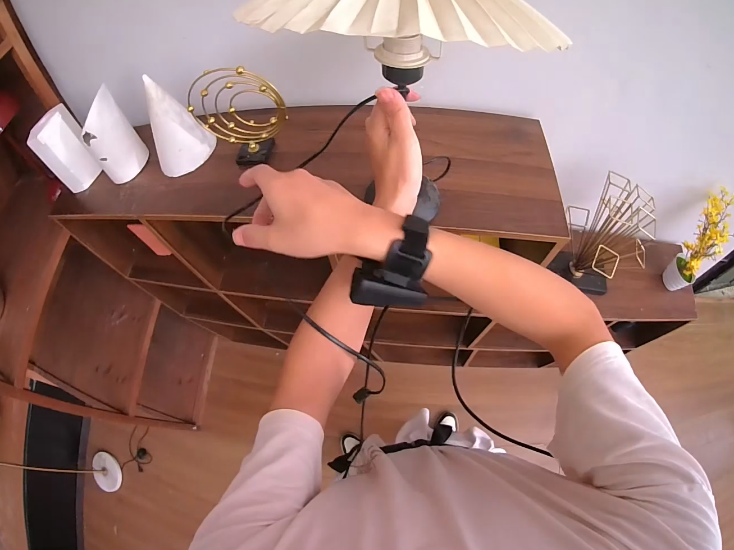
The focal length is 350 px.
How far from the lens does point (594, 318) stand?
0.282 meters

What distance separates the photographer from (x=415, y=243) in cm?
27.5

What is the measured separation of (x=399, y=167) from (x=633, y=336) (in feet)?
5.013

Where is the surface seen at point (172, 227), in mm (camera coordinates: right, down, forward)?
(-503, -118, 785)

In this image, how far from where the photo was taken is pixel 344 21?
164 millimetres

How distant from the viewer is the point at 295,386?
1.174ft

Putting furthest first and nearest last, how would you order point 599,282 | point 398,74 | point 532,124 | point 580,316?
point 599,282 > point 532,124 > point 398,74 > point 580,316

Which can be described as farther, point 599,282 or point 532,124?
point 599,282

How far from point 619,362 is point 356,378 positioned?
1587 millimetres

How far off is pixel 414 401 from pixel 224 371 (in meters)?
1.013

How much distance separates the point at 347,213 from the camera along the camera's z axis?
28.0 centimetres

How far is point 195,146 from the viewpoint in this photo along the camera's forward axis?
584 millimetres

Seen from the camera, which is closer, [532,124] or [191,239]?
[532,124]

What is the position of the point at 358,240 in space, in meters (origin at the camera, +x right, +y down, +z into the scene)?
(-0.007, -0.028, 0.279)

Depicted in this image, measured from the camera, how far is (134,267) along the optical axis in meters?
1.113

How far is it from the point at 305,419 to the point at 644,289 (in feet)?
3.534

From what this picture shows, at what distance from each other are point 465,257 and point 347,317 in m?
0.160

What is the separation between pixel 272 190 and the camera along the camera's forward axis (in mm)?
303

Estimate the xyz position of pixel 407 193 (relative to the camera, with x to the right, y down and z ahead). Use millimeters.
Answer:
(43, -86, 357)

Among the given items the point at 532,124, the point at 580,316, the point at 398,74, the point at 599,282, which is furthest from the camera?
the point at 599,282

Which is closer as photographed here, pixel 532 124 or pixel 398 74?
pixel 398 74

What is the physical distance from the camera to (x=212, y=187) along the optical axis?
1.926 feet

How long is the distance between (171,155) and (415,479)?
0.669 metres
